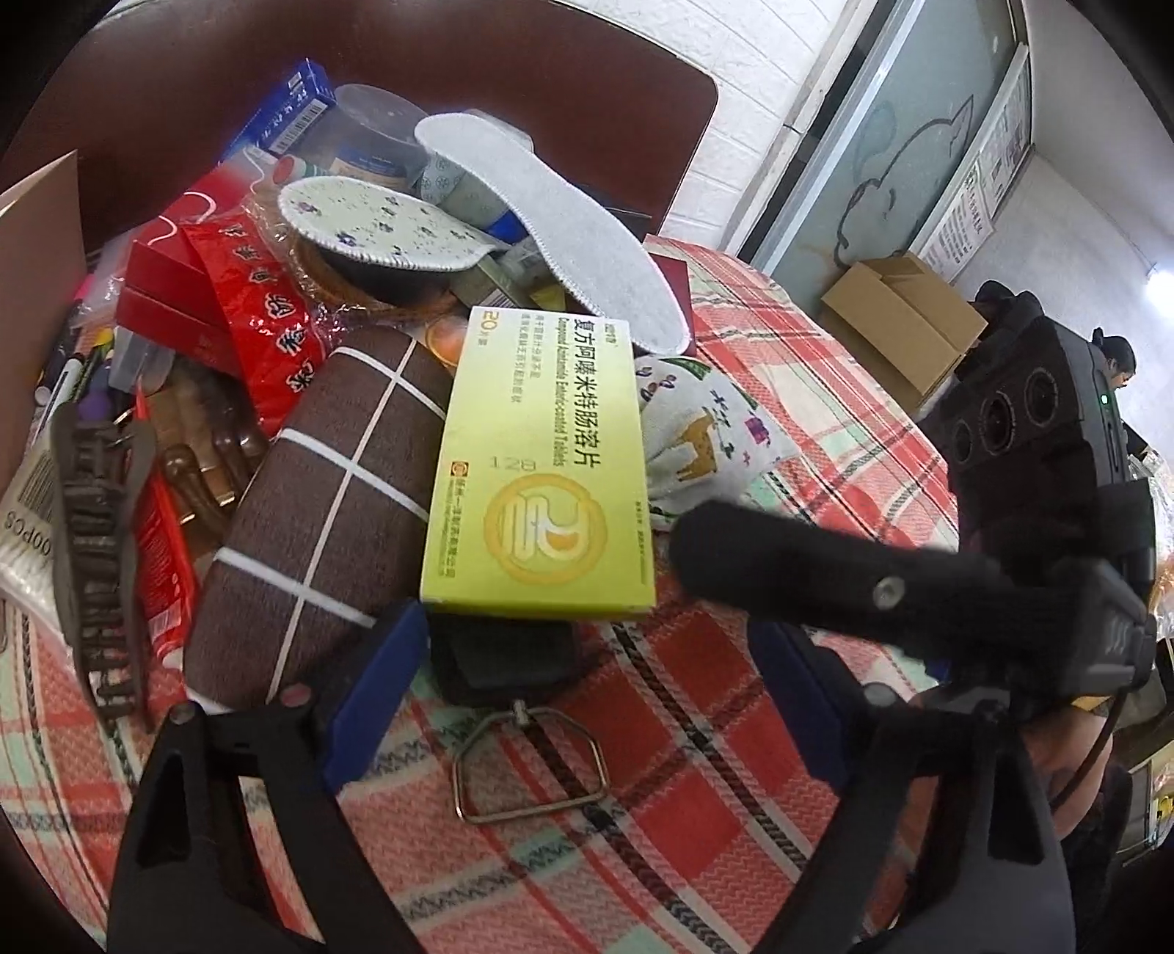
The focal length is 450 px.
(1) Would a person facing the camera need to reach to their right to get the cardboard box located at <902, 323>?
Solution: no
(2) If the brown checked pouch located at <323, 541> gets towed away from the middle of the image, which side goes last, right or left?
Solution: right
